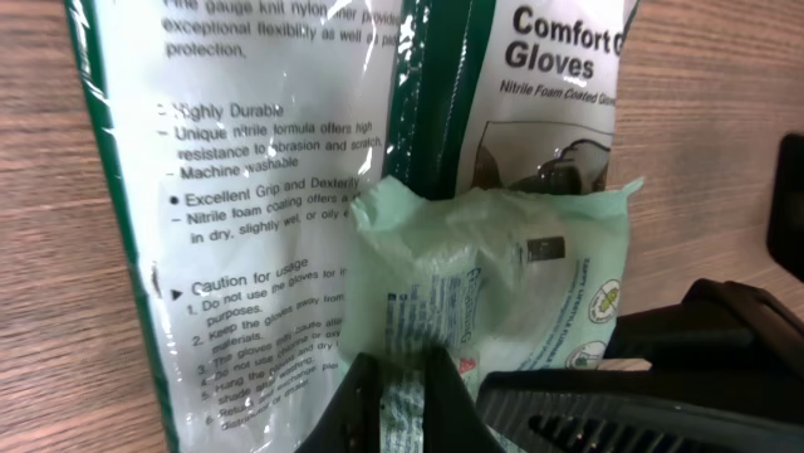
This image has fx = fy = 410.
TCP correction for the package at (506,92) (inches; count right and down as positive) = +1, -2
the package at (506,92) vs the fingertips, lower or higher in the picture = higher
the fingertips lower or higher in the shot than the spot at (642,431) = higher
